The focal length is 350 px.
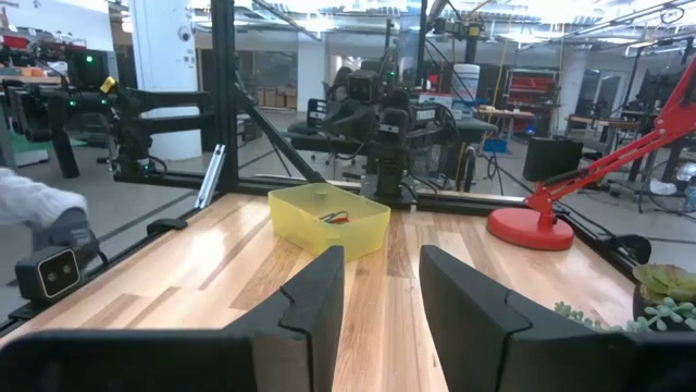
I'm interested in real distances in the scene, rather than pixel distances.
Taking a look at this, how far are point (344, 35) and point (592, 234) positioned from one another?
12.732ft

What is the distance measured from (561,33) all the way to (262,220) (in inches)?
182.44

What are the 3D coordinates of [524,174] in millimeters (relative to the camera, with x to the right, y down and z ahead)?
(2156, -289, 4351)

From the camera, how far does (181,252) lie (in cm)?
52.0

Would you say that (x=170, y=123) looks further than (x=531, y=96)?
No

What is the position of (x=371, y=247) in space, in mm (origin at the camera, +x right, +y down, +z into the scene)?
(33, 76, 547)

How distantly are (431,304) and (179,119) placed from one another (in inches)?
32.21

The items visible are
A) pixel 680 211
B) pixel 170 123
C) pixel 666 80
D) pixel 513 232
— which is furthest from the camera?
pixel 666 80

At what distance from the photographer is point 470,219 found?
734 millimetres

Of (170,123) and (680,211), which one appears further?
(680,211)

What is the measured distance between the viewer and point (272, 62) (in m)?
4.058

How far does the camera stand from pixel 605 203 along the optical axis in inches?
153.82

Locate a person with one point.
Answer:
(49, 222)

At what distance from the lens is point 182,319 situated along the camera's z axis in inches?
14.84

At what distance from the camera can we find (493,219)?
67.6 cm

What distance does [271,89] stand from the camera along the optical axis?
414.2 centimetres

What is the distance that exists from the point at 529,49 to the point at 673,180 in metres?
2.096

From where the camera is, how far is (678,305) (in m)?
0.345
